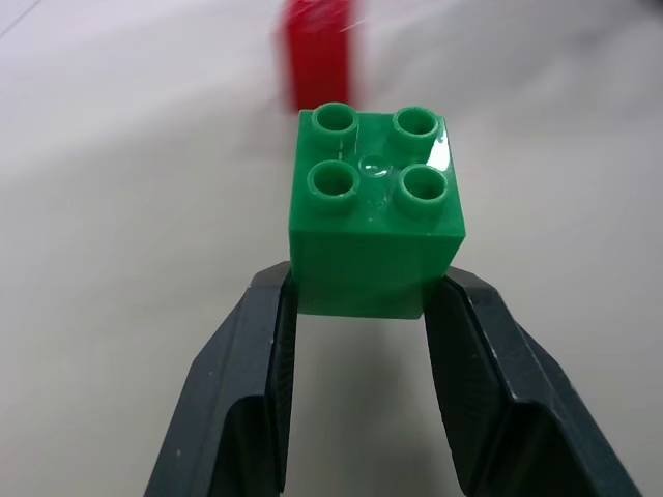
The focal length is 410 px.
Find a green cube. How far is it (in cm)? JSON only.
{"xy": [376, 214], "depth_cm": 7.8}
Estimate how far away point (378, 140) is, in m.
0.087
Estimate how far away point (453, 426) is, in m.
0.075
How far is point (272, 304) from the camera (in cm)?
7.5
